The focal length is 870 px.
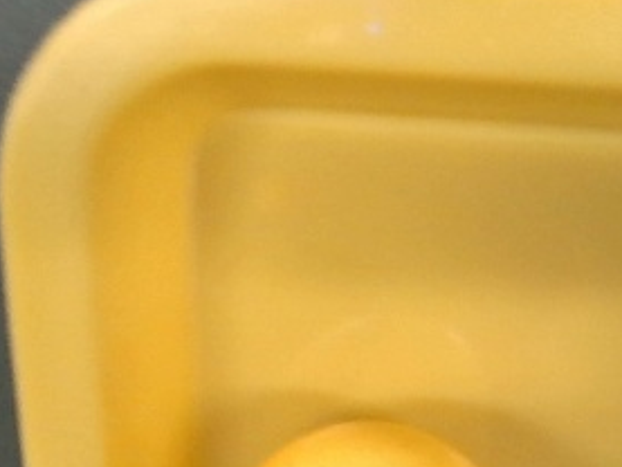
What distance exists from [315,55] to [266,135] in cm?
3.2

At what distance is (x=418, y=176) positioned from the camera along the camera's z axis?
0.514ft

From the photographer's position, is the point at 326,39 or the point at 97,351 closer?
the point at 326,39

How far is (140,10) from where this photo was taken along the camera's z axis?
0.13 metres

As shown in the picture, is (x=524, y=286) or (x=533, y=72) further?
(x=524, y=286)

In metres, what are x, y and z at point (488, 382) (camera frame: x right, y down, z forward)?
(0.034, 0.029, 0.164)

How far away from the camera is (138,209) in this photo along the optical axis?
0.15 metres

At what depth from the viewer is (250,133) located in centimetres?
15.8

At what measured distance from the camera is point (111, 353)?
0.15 meters

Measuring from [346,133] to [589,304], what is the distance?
0.06m

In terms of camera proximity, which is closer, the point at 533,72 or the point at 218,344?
the point at 533,72

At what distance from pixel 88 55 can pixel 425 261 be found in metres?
0.07

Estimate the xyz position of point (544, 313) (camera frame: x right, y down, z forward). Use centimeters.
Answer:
(4.4, 1.5, 16.0)

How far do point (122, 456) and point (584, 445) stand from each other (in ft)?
0.29

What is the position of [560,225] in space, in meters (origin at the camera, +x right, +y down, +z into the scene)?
(0.045, -0.001, 0.156)

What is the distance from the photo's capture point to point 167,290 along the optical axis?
0.523 feet

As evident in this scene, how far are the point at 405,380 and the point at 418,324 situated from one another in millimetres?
12

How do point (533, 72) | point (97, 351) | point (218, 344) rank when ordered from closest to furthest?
point (533, 72), point (97, 351), point (218, 344)

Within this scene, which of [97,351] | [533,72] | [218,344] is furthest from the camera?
[218,344]

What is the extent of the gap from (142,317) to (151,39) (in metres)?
0.05

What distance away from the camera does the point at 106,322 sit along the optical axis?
14.8 cm

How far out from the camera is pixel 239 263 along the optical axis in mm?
164

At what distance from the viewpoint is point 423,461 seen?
0.14 metres
